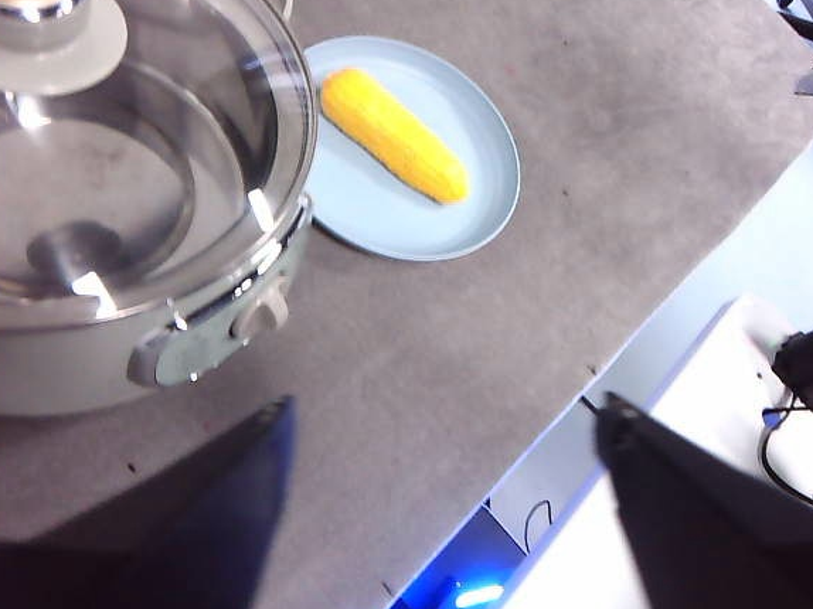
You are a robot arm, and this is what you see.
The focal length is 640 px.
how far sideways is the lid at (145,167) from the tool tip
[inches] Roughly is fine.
7 in left.

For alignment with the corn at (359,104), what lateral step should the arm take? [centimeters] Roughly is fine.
6 cm left.

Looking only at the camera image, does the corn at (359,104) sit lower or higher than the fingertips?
Higher.

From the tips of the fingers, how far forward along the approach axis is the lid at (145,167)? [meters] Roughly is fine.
0.25 m.

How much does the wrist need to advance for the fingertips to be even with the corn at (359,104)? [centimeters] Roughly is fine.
37 cm.

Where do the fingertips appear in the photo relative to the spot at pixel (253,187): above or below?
Below.

